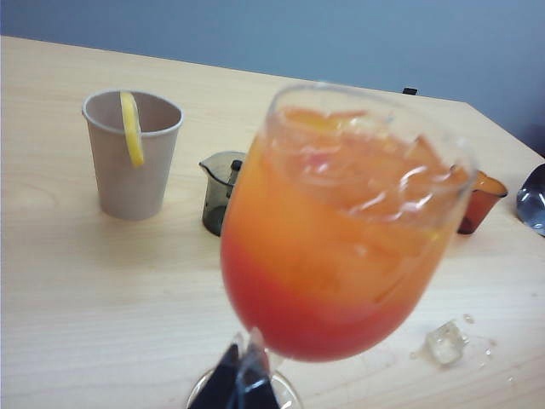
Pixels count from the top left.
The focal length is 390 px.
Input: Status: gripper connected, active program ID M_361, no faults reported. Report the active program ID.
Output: The active program ID is M_361.
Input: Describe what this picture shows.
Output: A tilted stemmed glass of iced orange-and-red drink is close to the camera above a pale wooden table, with a pale cup, small dark and amber pouring cups and a melting piece of ice around it.
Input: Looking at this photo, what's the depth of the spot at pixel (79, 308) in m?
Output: 0.264
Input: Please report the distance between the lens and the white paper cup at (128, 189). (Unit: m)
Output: 0.315
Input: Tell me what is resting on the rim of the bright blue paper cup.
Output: The paper cup is a pale grey-white rather than bright blue, and a yellow strip like a lemon slice is on its rim.
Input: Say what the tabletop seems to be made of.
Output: It seems to be made of light-coloured wood or a wood-look laminate.
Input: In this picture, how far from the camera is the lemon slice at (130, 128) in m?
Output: 0.252
